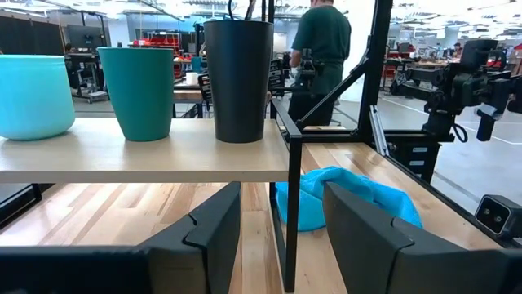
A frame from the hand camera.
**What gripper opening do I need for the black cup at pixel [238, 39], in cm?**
about 6.2 centimeters

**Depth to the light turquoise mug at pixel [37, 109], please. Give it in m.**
about 0.285 meters

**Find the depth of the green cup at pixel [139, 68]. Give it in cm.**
about 26.7 centimeters

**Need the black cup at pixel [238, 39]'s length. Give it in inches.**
about 5.0 inches

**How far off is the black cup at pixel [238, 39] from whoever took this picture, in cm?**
about 25.8 centimeters

